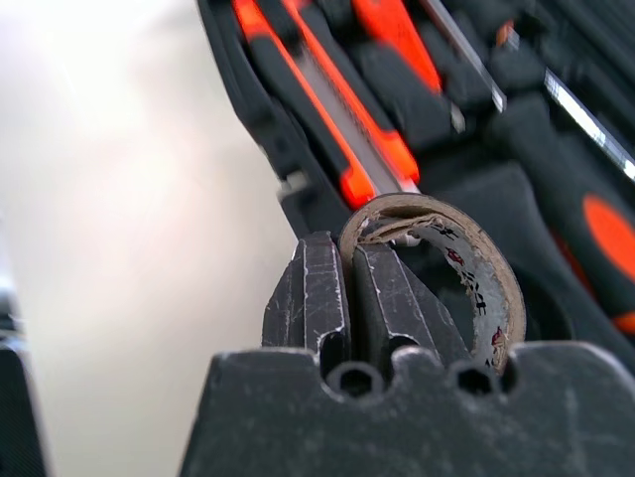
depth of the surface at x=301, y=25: 6.7 inches
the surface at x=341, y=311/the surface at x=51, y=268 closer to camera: the surface at x=341, y=311
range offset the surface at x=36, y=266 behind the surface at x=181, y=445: 1.0 inches
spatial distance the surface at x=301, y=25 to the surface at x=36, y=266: 6.1 inches
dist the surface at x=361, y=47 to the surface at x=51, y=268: 6.4 inches
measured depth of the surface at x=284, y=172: 5.6 inches
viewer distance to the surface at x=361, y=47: 6.6 inches
